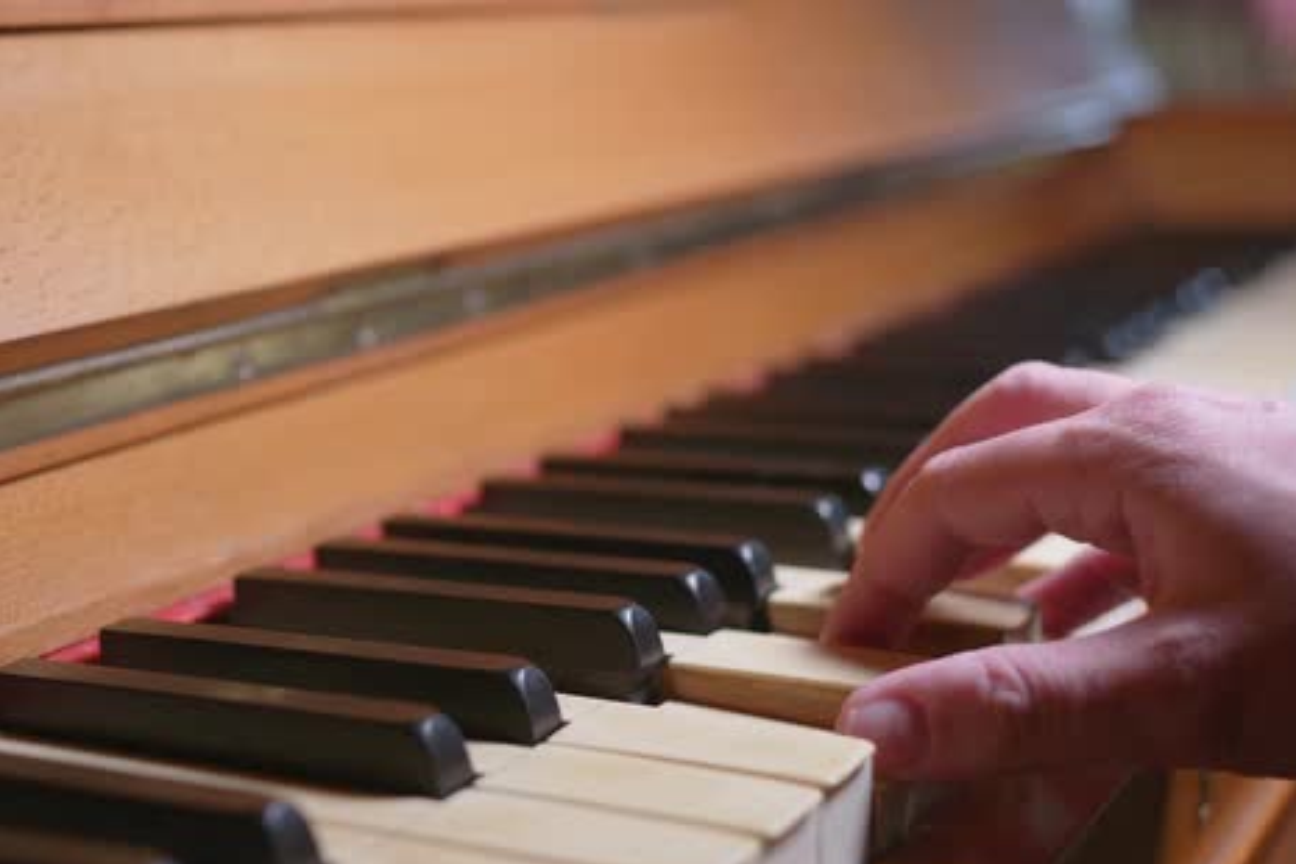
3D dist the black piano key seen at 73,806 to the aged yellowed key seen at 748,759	4 inches.
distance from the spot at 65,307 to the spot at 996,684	7 inches.
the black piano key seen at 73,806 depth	16 inches.
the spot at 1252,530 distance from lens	18 inches.
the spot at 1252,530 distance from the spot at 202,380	8 inches.
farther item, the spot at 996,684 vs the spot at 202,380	The spot at 202,380.
